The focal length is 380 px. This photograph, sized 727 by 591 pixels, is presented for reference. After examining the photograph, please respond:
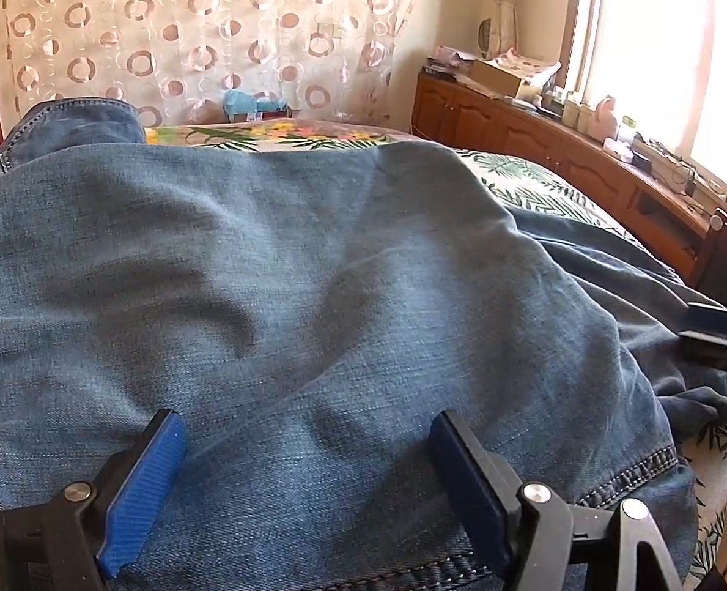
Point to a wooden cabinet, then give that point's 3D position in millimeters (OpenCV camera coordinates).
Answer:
[592,167], at (866, -481, 1165)

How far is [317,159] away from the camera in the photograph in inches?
7.46

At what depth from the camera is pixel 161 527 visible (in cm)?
6.8

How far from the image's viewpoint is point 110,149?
0.12 m

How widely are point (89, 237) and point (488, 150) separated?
1.83m

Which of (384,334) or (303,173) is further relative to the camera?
(303,173)

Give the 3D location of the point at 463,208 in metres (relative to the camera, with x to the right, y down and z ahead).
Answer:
(0.054, -0.047, 0.195)

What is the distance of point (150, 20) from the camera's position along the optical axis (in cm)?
121.6

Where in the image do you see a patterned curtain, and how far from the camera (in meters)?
(206,8), 1.309 meters

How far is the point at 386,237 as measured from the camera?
18.0 centimetres

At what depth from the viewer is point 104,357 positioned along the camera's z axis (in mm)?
102

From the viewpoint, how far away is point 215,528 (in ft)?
0.23

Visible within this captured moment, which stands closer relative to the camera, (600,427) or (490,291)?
(600,427)

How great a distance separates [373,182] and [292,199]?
5.2cm

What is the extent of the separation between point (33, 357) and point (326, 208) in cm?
14.1

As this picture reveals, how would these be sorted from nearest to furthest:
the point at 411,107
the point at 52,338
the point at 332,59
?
the point at 52,338 < the point at 332,59 < the point at 411,107

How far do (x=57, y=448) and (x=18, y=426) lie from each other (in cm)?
1.8

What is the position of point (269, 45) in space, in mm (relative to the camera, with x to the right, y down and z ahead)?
(-419, -1282, 1576)

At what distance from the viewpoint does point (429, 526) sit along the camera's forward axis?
8.5cm
